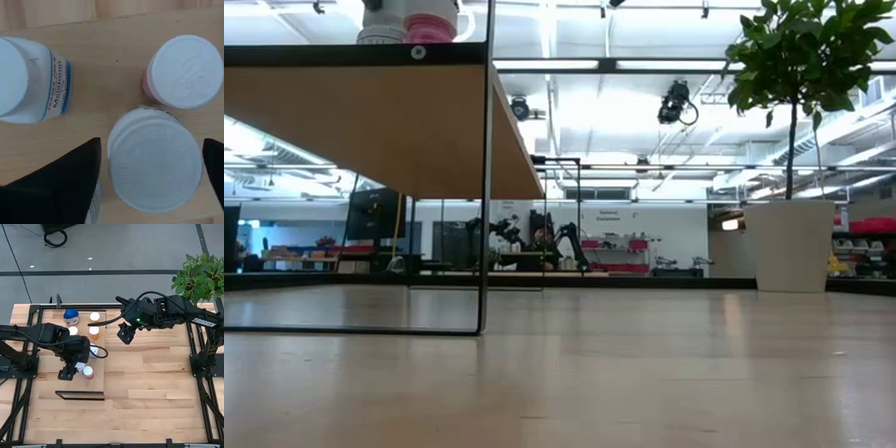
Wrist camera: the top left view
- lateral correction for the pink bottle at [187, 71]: right
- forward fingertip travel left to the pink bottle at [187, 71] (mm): 17
